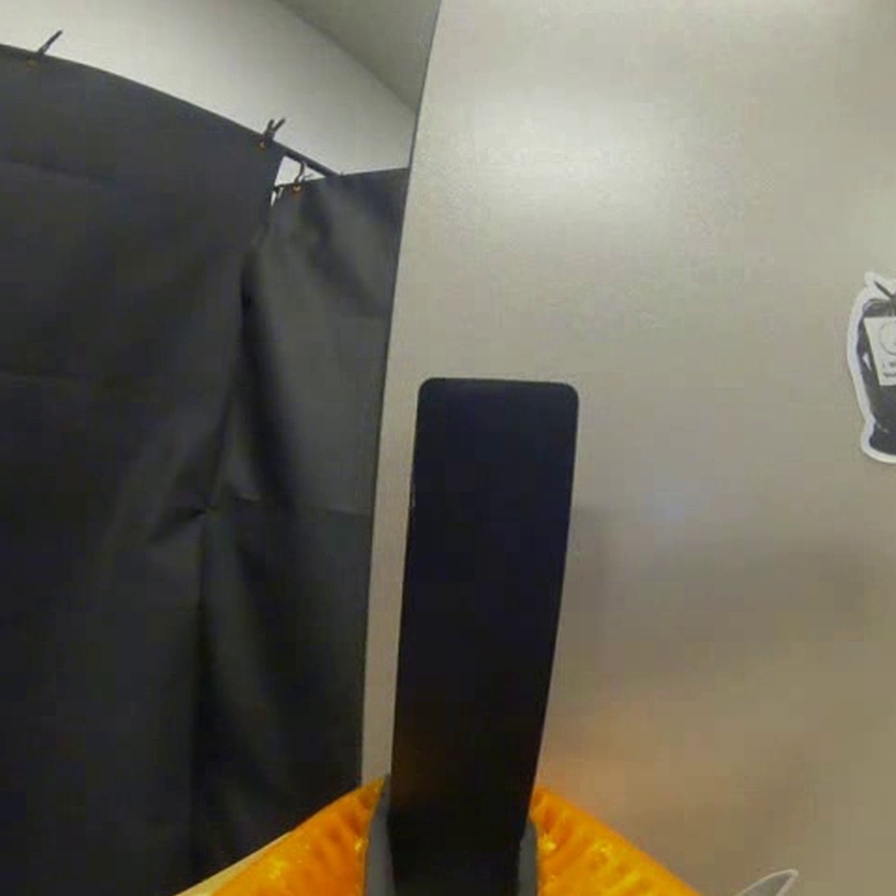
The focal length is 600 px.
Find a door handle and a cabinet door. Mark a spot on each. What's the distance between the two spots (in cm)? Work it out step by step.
Door handle: at (485, 618), depth ≈ 11.6 cm
Cabinet door: at (801, 395), depth ≈ 13.3 cm
Difference across the image ≈ 10.2 cm
Depth difference = 13.3 - 11.6 = 1.7 cm
Straight-line distance = √(difference across the image² + depth difference²) = √(10.2² + 1.7²) = 10.3 cm
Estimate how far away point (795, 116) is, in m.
0.126
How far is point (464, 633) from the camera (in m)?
0.117
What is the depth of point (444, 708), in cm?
11.9
